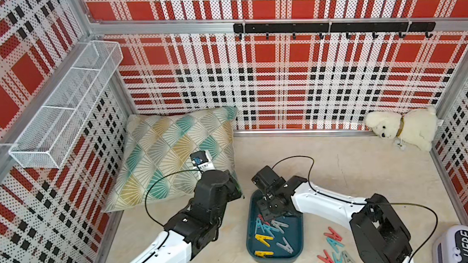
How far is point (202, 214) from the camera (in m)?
0.618
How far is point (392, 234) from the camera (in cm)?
58.6
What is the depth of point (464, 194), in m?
1.072
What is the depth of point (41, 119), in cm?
70.2
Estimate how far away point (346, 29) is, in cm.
90.8
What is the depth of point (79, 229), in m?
0.890
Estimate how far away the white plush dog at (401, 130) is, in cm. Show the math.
Real size ≈ 14.3 cm
Edge pixels: (401, 112), (401, 149)
Size in the image = 149 - 112 = 37 px
Focal length ≈ 300 px
Depth = focal length × real size / size in the image = 300 × 14.3 / 37 = 115.9 cm
